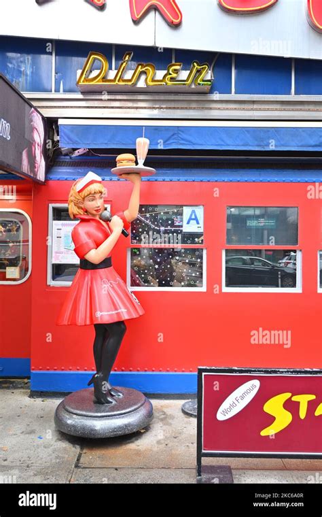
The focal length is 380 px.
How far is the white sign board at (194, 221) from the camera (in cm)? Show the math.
Opposite edges: (192, 206), (192, 233)
Real size: about 33.7 cm
Size in the image = 233 - 206 = 27 px
Distance = focal length * real size / size in the image = 380 * 33.7 / 27 = 474.3 cm
